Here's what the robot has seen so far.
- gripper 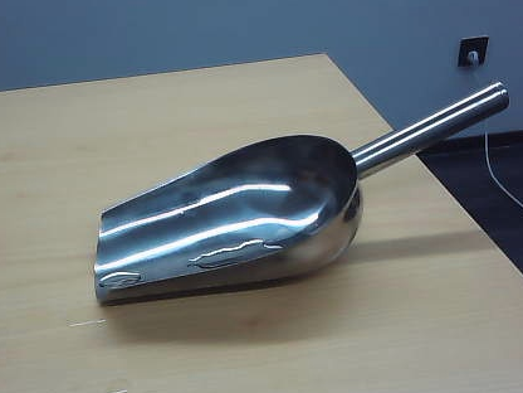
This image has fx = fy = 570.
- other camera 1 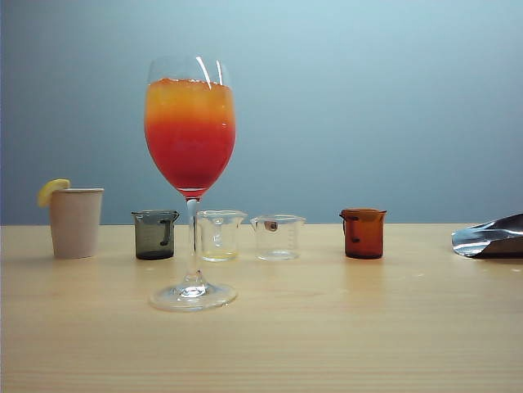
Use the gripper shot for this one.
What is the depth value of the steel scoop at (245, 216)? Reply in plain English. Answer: The camera is 358 millimeters from the steel scoop at (245, 216).
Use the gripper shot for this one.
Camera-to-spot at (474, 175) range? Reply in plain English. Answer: That's 2125 millimeters.
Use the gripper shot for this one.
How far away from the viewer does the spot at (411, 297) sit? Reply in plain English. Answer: I'd say 327 millimeters.
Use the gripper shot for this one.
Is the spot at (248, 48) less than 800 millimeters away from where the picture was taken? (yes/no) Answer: no
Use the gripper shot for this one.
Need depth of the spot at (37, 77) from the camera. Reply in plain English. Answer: 1657 millimeters from the camera.
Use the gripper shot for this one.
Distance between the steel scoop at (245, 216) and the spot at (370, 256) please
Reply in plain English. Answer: It comes to 82 millimeters.
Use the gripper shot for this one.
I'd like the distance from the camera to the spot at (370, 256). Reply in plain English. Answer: 363 millimeters.
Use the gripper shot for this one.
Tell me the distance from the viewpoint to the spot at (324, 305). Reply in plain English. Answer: Its depth is about 323 millimeters.
